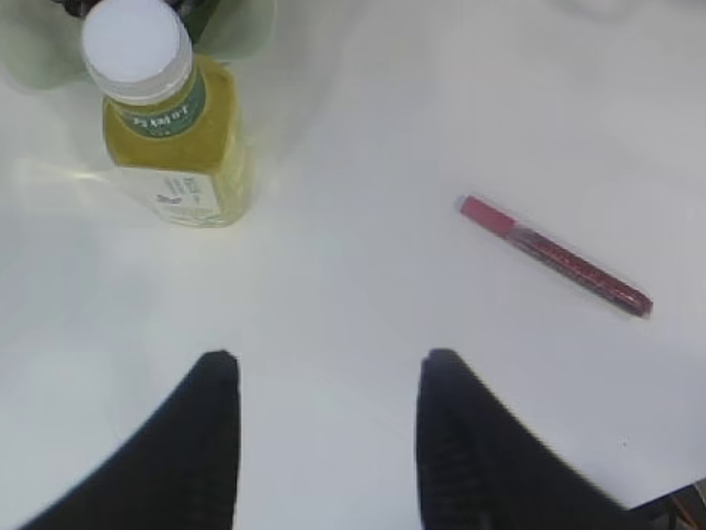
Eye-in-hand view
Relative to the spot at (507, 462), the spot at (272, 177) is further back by 0.392m.
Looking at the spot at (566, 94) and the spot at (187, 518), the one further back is the spot at (566, 94).
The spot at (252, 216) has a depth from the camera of 0.474m.
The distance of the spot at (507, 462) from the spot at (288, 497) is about 0.383m.
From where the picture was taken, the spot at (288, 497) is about 0.448m away.
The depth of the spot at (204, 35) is 0.461m.
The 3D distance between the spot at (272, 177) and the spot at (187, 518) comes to 0.407m.
